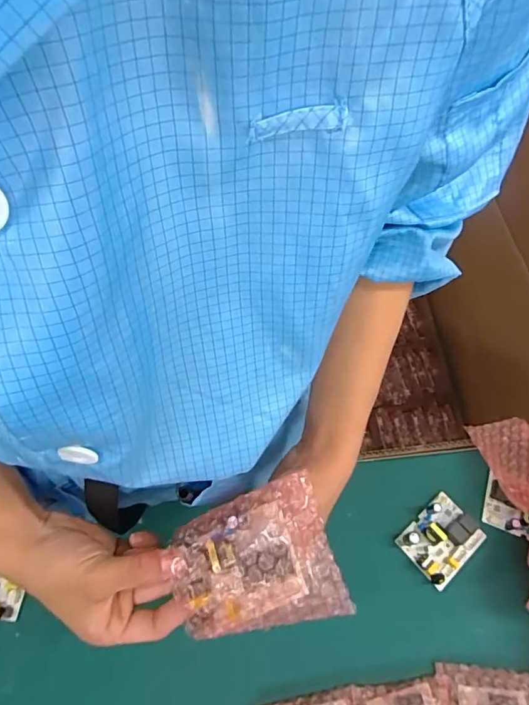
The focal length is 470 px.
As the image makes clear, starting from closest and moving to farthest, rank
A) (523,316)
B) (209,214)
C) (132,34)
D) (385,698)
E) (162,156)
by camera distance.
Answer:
(132,34)
(162,156)
(209,214)
(385,698)
(523,316)

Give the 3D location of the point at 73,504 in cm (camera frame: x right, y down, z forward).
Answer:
(-16.2, 12.9, 40.1)

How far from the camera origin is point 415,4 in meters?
0.148

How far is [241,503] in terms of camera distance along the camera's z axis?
1.067 feet

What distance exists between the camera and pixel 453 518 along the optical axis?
1.702ft

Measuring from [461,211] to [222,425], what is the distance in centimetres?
21.8

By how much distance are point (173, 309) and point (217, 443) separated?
9.3cm

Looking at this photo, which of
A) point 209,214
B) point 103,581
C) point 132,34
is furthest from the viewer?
point 103,581

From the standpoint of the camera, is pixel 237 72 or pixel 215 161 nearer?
pixel 237 72

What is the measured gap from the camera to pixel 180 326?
22.9 centimetres

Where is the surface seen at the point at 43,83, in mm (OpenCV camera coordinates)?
(-61, -75, 130)

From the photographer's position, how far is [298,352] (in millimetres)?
258

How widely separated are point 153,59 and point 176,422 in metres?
0.176

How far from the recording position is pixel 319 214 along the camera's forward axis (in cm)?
19.8

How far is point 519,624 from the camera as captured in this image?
0.471 m

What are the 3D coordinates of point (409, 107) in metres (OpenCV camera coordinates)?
(0.053, -0.090, 0.169)

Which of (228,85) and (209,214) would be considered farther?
(209,214)

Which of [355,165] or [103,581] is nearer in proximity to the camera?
[355,165]

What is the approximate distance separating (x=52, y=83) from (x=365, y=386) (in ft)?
0.944

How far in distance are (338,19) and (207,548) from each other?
300mm

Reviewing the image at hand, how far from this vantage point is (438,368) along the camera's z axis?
0.934 m

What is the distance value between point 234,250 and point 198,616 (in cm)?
24.2

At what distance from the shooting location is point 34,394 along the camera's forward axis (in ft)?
0.597
